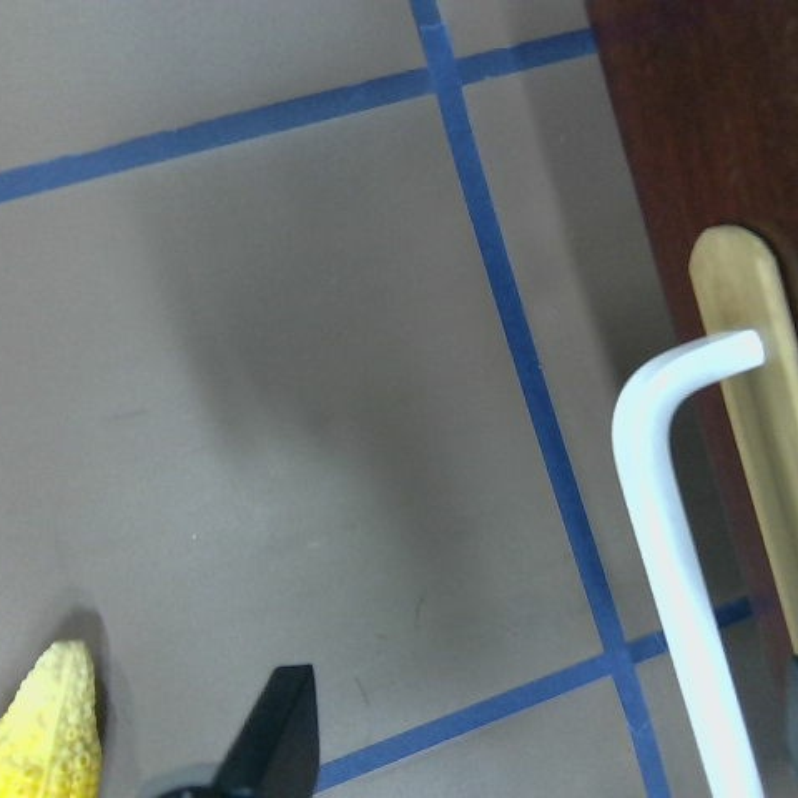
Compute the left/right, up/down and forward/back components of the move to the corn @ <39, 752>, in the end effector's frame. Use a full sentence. The TCP reaches the corn @ <39, 752> after a tool-frame translation of 0.152 m left, 0.060 m down and 0.071 m forward.
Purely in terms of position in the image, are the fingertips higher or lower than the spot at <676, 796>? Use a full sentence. The fingertips are higher in the image.
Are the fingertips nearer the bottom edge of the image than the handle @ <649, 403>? Yes.
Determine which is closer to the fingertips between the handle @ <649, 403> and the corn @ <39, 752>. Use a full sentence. Between the corn @ <39, 752> and the handle @ <649, 403>, the end-of-arm tool is nearest to the handle.
